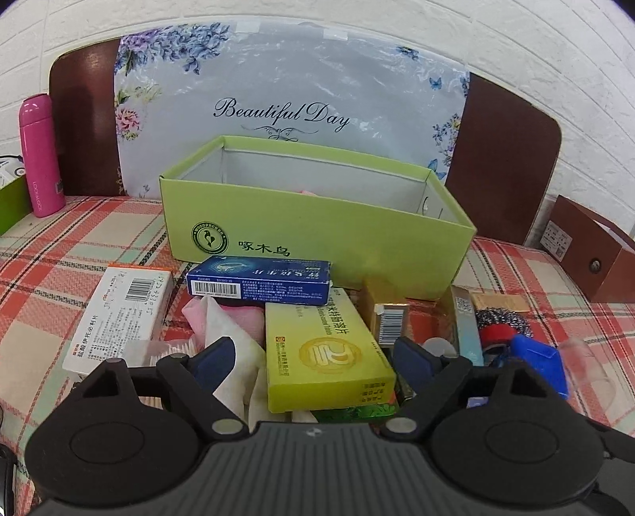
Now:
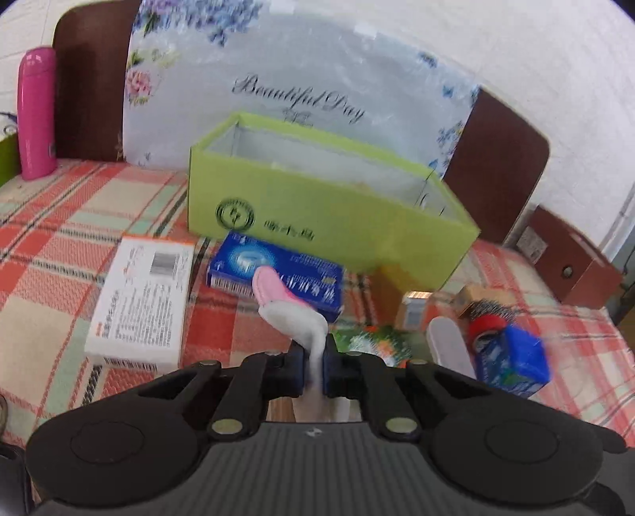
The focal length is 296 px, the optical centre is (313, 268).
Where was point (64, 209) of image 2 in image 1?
[65, 243]
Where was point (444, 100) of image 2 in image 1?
[433, 93]
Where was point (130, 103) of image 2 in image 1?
[123, 139]
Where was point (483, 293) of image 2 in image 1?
[490, 301]
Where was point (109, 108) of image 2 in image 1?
[105, 145]
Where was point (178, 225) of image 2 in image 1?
[164, 252]
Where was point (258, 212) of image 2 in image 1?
[231, 233]
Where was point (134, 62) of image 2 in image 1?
[120, 100]
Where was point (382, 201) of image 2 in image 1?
[353, 207]
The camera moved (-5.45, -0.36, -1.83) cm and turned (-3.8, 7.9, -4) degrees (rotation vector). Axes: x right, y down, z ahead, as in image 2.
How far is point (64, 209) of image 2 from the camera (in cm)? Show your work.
Same point in image 1: (65, 243)
Lens distortion: too large to triangulate
Depth by eye ≈ 23.7 cm
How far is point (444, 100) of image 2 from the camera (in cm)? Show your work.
Same point in image 1: (433, 93)
Lens distortion: too large to triangulate
Depth by eye ≈ 33.5 cm
